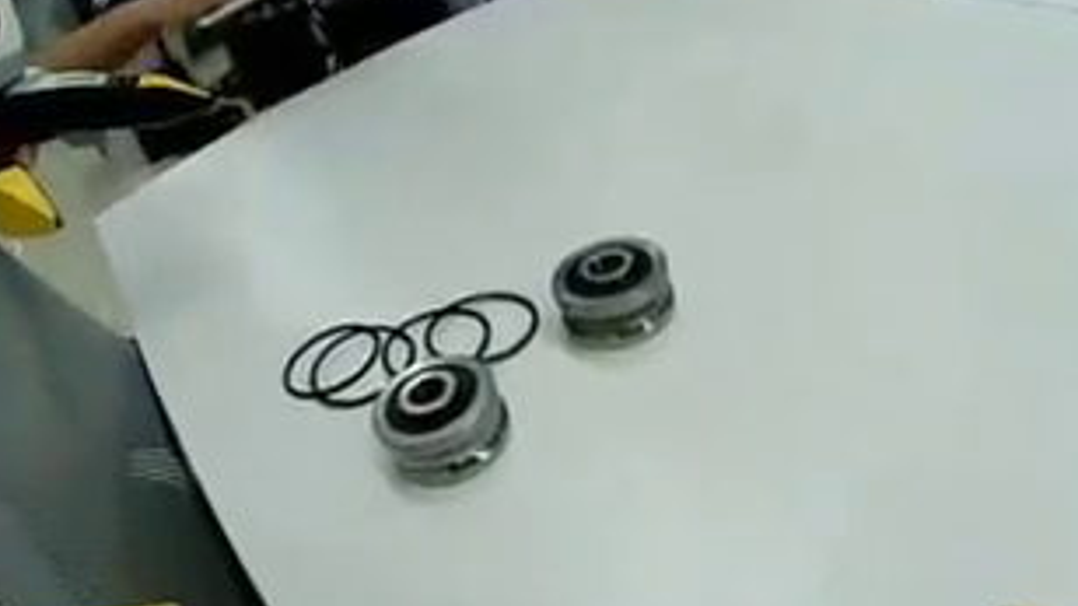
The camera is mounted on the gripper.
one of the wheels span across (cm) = 4
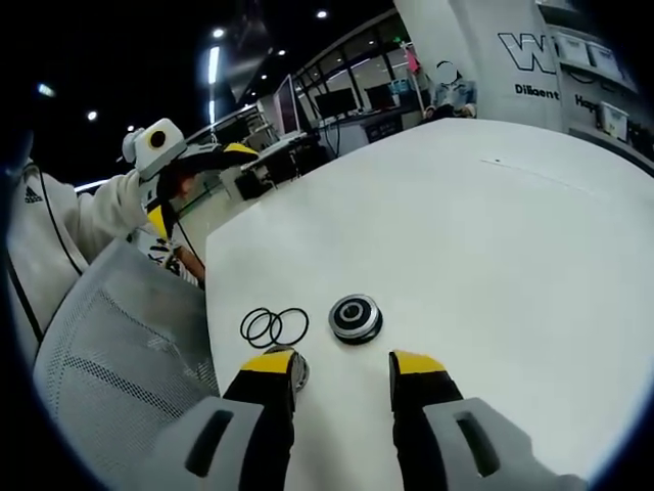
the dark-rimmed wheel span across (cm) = 4
